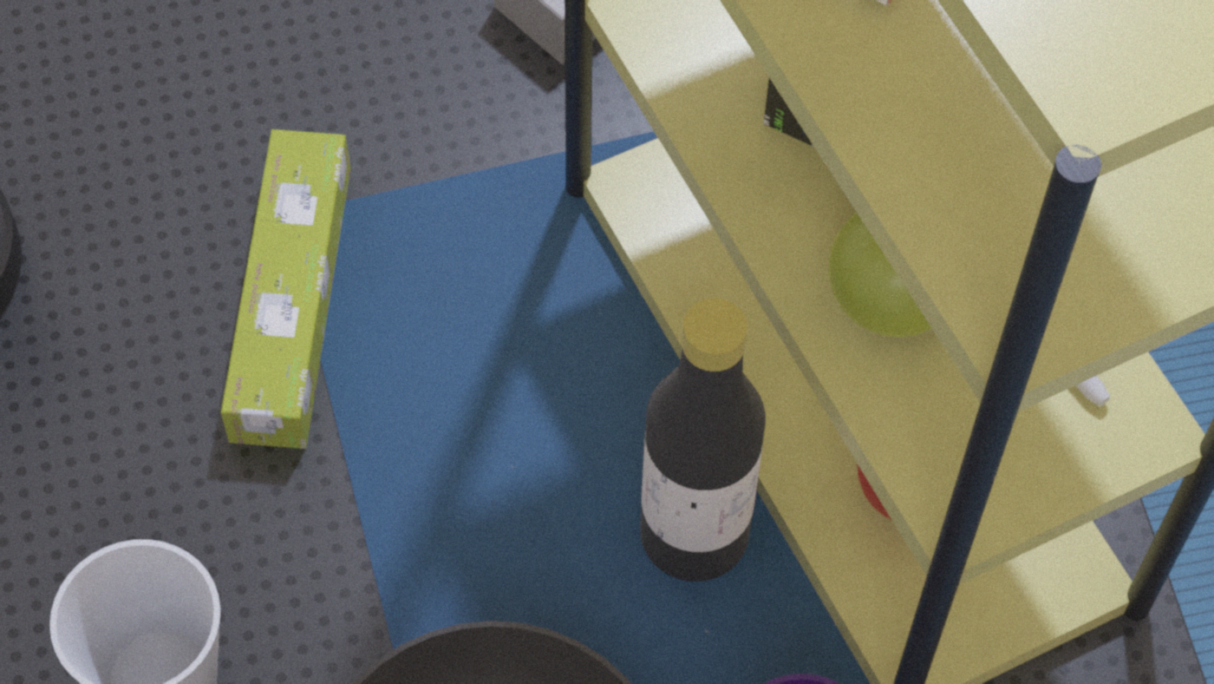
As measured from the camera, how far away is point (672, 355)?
141.1 cm

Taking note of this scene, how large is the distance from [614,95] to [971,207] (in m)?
0.50

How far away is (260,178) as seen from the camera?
146.7cm

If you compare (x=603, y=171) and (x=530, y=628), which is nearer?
(x=530, y=628)

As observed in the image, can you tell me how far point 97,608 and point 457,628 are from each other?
189 millimetres

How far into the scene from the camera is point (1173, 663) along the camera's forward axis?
1.32m

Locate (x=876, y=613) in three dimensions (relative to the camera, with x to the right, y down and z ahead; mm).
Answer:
(144, 145, 1318)

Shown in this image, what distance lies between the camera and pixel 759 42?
1073 mm

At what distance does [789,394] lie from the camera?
1381mm

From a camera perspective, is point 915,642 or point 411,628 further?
point 411,628

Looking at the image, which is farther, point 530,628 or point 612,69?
point 612,69

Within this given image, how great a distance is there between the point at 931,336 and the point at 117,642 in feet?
1.51

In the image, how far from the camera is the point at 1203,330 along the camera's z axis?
2420 millimetres

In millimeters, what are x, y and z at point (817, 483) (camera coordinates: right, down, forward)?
(115, 78, 1354)

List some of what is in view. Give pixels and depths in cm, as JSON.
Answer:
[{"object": "box", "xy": [287, 290], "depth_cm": 138.6}]

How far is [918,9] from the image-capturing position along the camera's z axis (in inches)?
42.37

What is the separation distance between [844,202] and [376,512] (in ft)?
1.05

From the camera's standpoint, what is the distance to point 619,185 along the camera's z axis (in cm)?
144.6
